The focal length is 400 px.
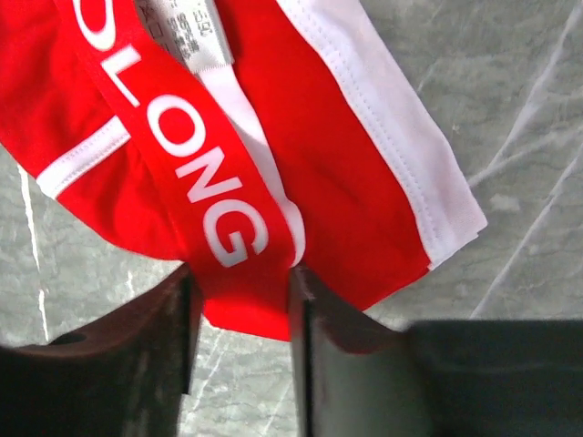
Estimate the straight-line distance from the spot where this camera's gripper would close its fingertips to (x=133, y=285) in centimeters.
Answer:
6.5

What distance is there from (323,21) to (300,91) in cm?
2.2

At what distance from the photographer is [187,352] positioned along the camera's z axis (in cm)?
11.4

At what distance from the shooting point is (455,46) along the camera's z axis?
0.415ft

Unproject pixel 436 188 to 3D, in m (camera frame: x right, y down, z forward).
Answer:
(0.047, -0.010, 0.131)

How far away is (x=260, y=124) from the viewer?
0.444ft

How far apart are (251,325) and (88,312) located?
3.63 inches

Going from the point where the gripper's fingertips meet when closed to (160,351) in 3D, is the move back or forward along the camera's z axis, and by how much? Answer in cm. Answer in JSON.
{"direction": "back", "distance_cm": 6.3}

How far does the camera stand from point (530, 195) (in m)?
0.134

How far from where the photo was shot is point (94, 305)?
186 mm

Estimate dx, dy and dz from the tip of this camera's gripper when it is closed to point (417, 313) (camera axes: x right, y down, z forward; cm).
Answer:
(6.4, 1.8, 0.5)

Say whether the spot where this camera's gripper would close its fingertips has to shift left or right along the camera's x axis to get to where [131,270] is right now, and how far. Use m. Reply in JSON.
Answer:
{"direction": "left", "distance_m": 0.056}

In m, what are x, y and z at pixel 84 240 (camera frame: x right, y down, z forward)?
(-0.097, 0.010, 0.177)

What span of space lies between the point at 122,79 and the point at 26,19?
0.043m

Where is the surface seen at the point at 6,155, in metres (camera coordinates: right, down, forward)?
(-0.133, -0.030, 0.173)

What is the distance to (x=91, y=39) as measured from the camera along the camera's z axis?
126 mm

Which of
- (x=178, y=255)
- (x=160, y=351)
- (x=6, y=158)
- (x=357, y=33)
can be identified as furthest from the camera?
(x=6, y=158)

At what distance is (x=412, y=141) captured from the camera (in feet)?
0.422

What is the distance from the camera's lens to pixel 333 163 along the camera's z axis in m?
0.137

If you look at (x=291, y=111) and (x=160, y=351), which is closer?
(x=160, y=351)

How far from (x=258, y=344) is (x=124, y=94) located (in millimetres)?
114

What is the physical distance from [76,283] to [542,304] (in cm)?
19.7

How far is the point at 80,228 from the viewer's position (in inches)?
6.90

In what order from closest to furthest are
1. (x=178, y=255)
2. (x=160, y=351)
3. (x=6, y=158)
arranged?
(x=160, y=351), (x=178, y=255), (x=6, y=158)

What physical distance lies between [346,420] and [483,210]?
0.333ft

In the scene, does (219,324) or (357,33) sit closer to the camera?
(357,33)

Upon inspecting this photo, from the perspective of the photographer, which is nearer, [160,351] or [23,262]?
[160,351]
